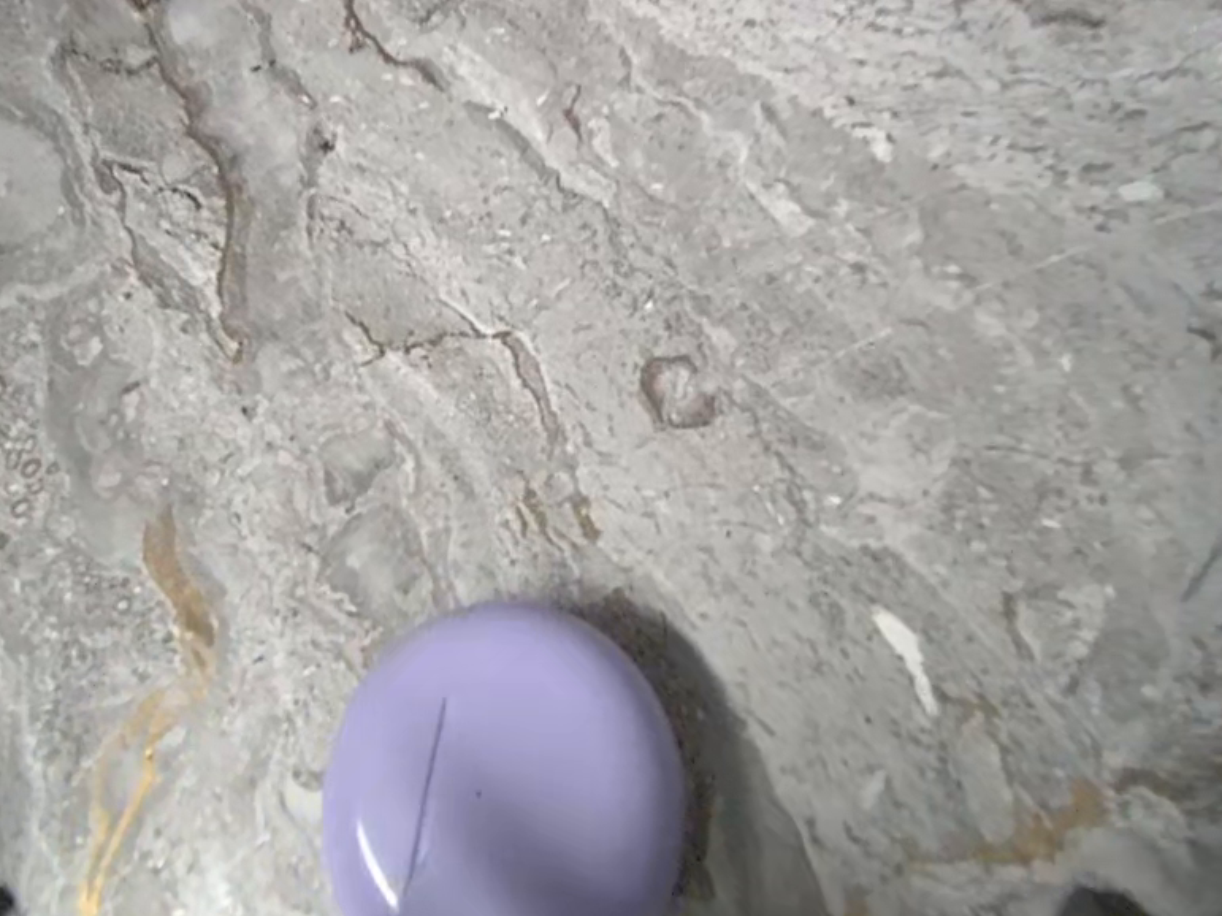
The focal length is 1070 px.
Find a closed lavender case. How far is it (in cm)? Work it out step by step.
Pixel: (500, 813)
Opposite edges: (320, 814), (690, 814)
Apparent size = 690 - 320 = 370 px
Real size ≈ 4.9 cm
Depth = focal length * real size / apparent size = 1070 * 4.9 / 370 = 14.2 cm
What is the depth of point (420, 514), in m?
0.178
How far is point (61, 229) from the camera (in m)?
0.226
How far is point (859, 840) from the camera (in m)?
0.142
